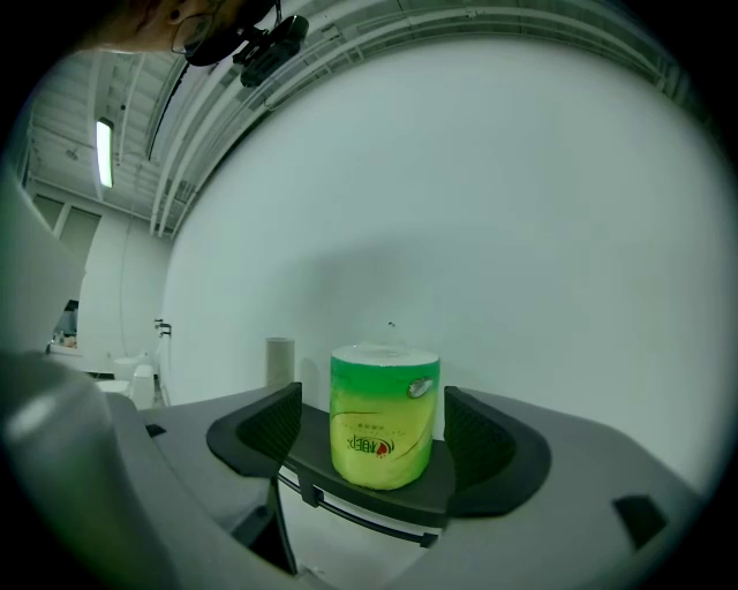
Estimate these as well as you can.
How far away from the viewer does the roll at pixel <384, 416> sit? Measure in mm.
~96 millimeters
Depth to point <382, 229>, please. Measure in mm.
~212 millimeters
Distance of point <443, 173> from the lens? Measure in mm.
~186 millimeters
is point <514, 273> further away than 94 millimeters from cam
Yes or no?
yes
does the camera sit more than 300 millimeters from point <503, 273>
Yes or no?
no
